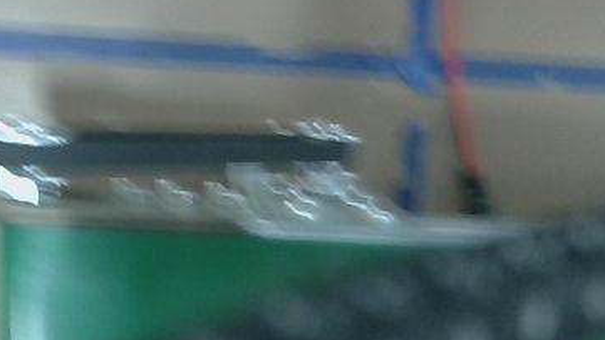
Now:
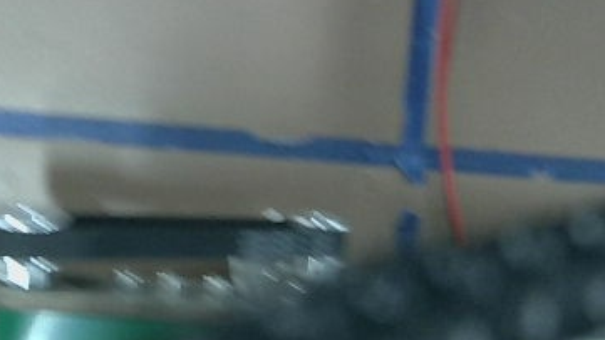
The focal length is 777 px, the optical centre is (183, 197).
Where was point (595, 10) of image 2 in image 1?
out of view
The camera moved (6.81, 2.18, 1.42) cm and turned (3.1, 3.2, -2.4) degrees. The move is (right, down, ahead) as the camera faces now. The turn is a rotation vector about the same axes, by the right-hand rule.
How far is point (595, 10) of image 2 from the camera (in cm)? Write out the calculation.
In image 1: out of view, so can't triangulate
Depth ≈ 30.0 cm
